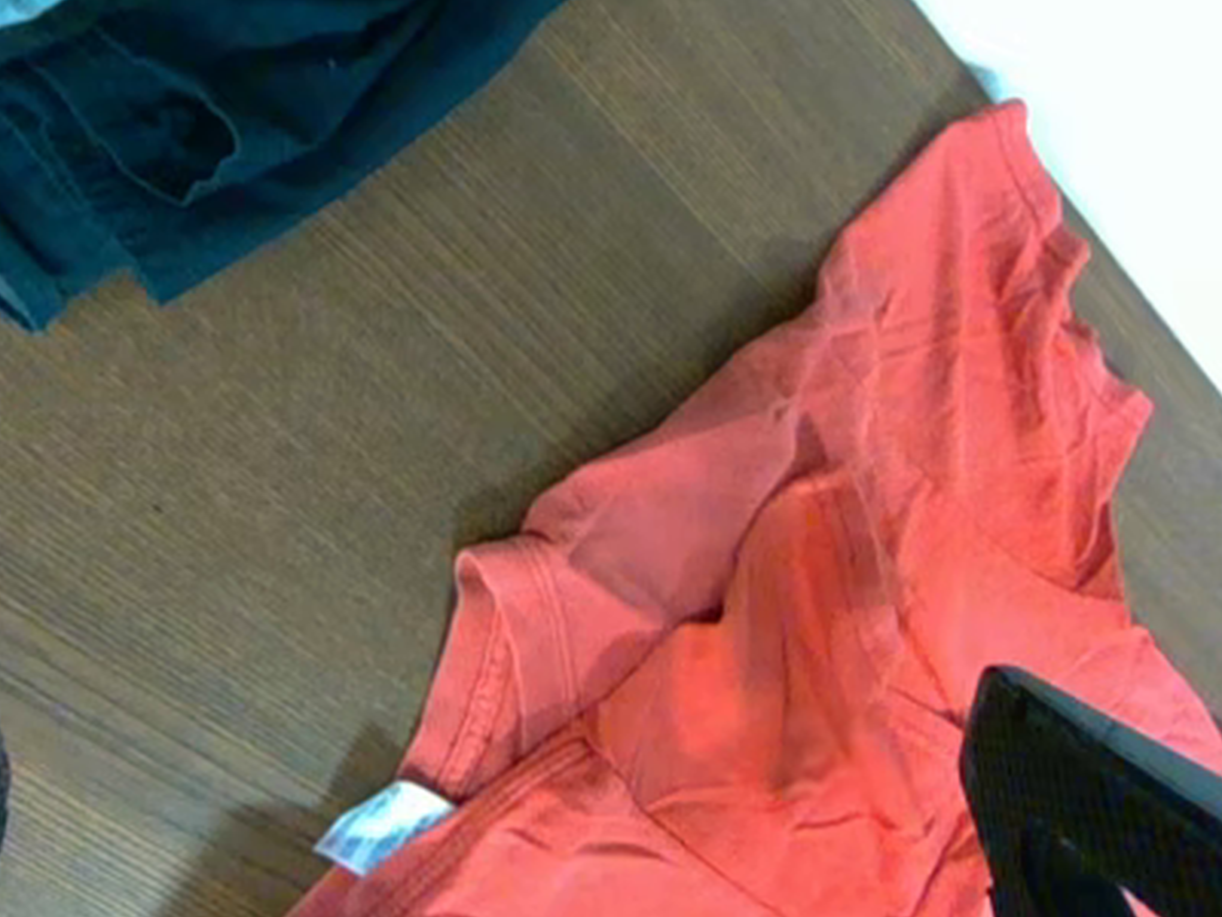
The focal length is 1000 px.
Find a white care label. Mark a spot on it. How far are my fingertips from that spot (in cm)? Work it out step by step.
Where the fingertips would meet: pixel (481, 725), depth ≈ 9.5 cm
White care label: pixel (404, 811), depth ≈ 32.0 cm
Ahead = object depth - fingertip depth = 32.0 - 9.5 = 22.5 cm
Right of the fingertips ≈ -2.7 cm
Down from the fingertips ≈ 10.8 cm
Distance = √(ahead² + right² + down²) = √(22.5² + (-2.7)² + 10.8²) = 25.1 cm
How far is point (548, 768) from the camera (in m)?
0.336
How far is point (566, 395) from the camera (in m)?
0.352
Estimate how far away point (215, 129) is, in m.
0.264
